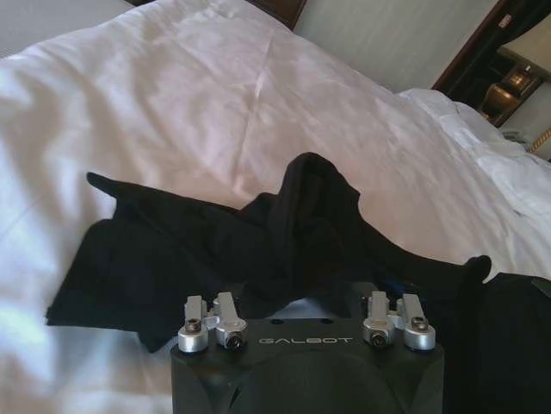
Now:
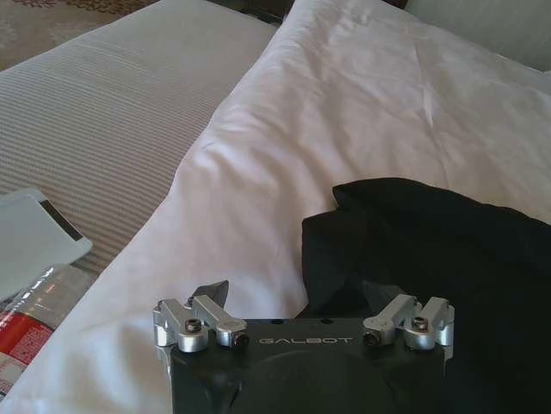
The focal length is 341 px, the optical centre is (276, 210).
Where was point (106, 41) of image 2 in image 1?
out of view
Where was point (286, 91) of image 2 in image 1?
[99, 41]
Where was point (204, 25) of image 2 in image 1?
out of view
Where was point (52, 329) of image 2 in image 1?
out of view
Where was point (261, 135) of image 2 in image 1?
[42, 66]
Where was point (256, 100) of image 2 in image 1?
[57, 41]
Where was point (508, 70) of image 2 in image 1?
[358, 80]
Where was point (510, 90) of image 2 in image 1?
[351, 91]
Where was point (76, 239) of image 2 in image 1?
out of view
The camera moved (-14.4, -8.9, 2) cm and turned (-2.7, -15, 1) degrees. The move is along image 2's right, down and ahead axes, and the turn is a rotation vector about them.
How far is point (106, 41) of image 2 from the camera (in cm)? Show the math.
Same point in image 1: out of view, so can't triangulate
Estimated depth ≈ 84.8 cm
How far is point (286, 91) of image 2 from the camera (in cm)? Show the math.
Same point in image 1: (99, 41)
Lens distortion: small
With the camera's turn undone = (99, 41) rotated by (2.7, 15, -1) degrees = (195, 40)
Parallax in x = 195 - 286 = -91 px
Pixels from centre = 195 - 276 = -81 px
Depth = (focal length * move right - pixels from centre * move ahead) / parallax = (341 * (-14.4) - (-81) * 2) / (-91) = (-4910.4 - (-162)) / (-91) = -4748.4 / (-91) = 52.2 cm
